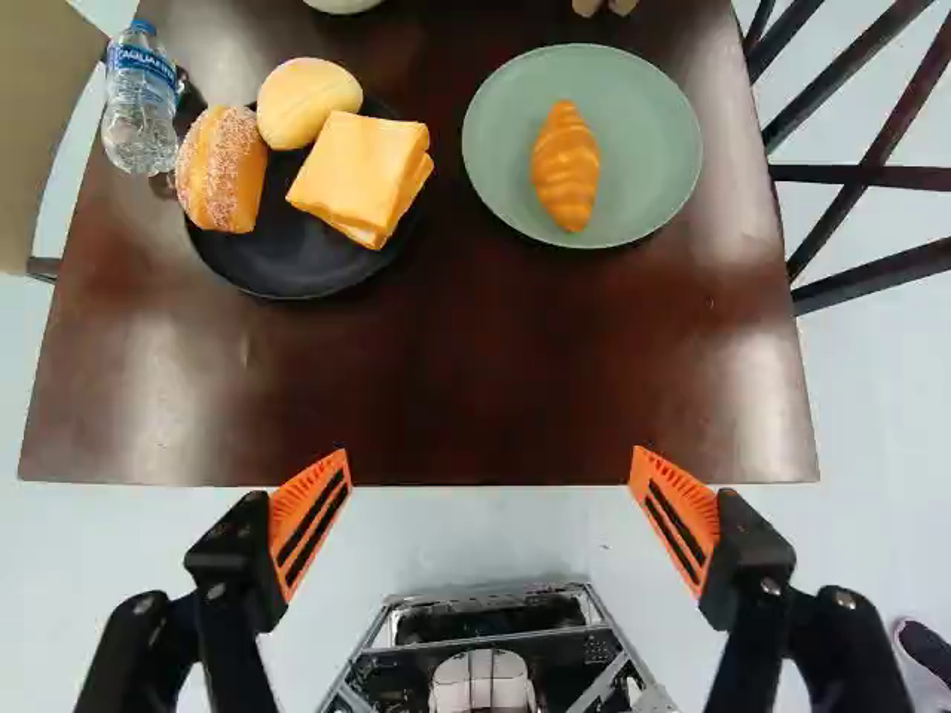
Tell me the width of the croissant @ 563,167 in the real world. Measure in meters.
0.070 meters.
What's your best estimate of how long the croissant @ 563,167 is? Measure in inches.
5.2 inches.
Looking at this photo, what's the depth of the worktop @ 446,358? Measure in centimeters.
35.3 centimeters.
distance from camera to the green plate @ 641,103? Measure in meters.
0.394 meters.
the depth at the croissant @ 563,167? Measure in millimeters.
343 millimeters.
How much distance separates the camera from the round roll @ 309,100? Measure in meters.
0.346 meters.
